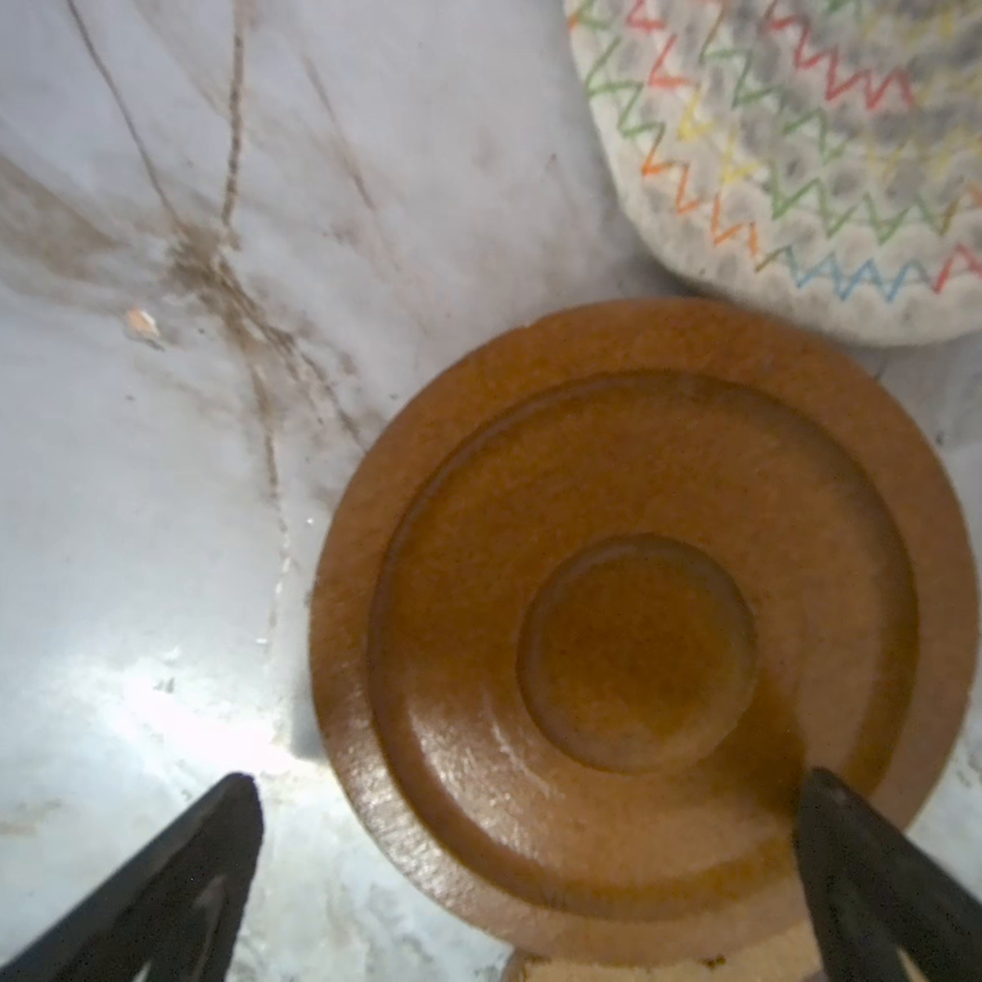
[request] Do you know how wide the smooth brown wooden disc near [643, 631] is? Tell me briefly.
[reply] Maybe 10.8 cm.
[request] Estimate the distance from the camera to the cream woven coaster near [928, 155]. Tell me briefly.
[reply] It's 8.3 cm away.
